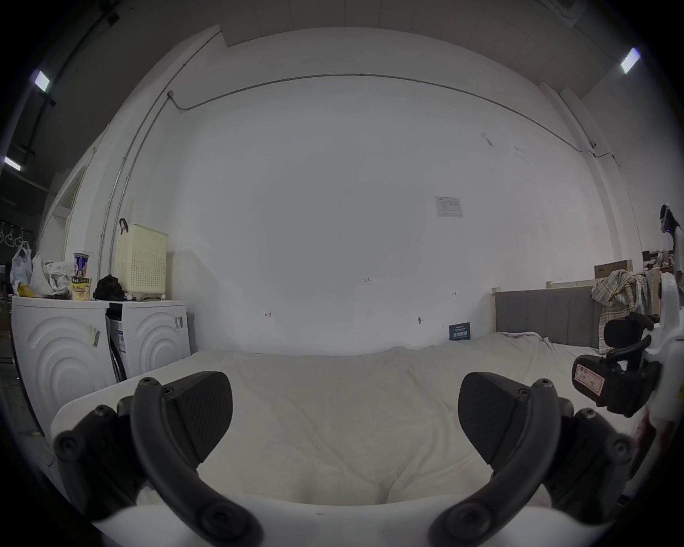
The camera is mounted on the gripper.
the spot at [257, 104] or the spot at [454, 296] nearer to camera
Return JSON.
Answer:
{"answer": "spot at [454, 296]"}
Tell me if the spot at [214, 295] is beyond 170 cm from the camera. Return JSON.
Answer:
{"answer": false}
What's the distance from my viewpoint to the spot at [454, 188]? Answer in centimetres. Return JSON.
Answer:
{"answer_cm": 133}
